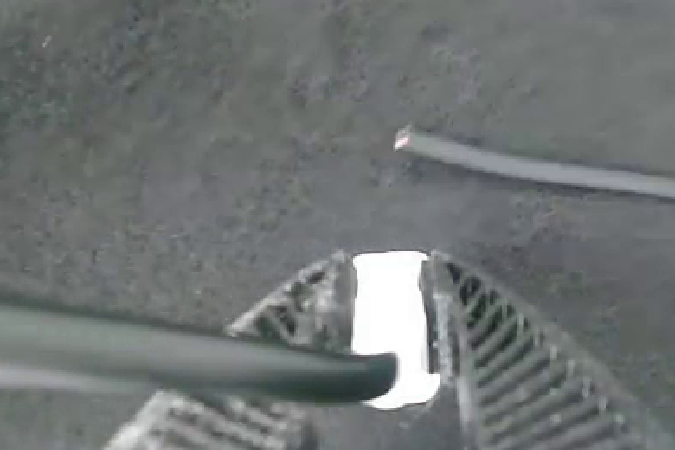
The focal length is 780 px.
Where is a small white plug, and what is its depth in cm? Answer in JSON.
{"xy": [393, 312], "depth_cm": 12.0}
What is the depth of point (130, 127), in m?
0.161
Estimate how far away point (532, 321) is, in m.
0.109
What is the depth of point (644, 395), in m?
0.175
